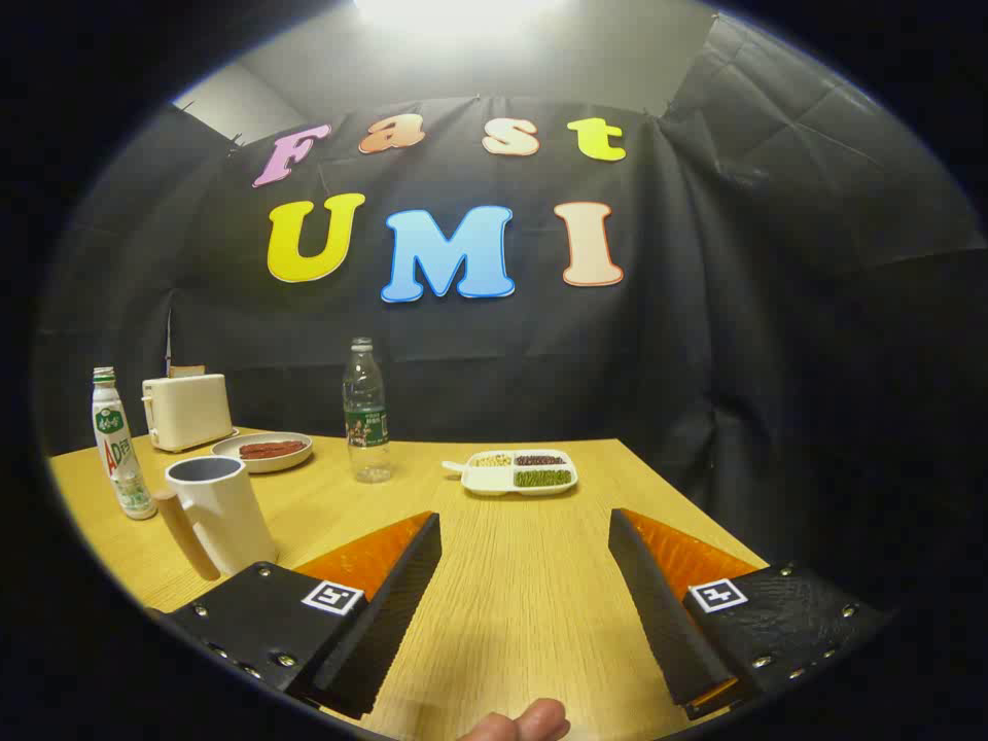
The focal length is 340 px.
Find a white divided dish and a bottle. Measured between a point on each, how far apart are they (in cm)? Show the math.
White divided dish: at (487, 480), depth ≈ 39.5 cm
Bottle: at (363, 382), depth ≈ 44.7 cm
Gap across the image ≈ 23.4 cm
Depth gap = 44.7 - 39.5 = 5.2 cm
Straight-line distance = sqrt(gap across the image^2 + depth gap^2) = sqrt(23.4^2 + 5.2^2) = 24.0 cm
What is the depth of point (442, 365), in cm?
82.6
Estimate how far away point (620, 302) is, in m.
0.859
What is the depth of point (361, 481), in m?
0.414
